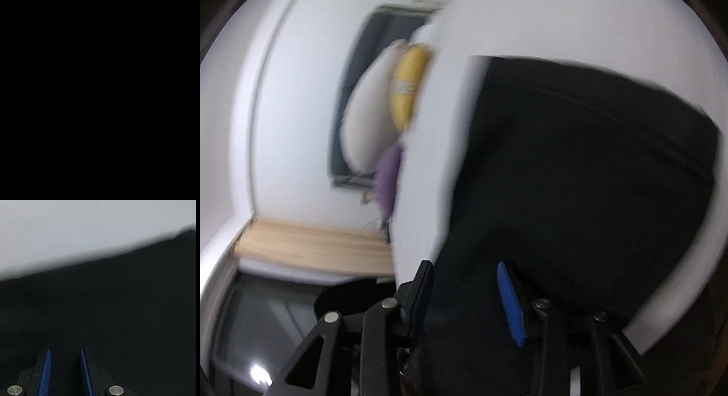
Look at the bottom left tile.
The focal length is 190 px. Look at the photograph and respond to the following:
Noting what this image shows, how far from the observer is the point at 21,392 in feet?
0.24

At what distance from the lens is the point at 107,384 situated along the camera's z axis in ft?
0.30

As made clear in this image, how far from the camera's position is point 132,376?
0.14 metres

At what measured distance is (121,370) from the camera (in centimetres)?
14.1

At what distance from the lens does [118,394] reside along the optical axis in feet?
0.26

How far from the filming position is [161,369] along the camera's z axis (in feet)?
0.51
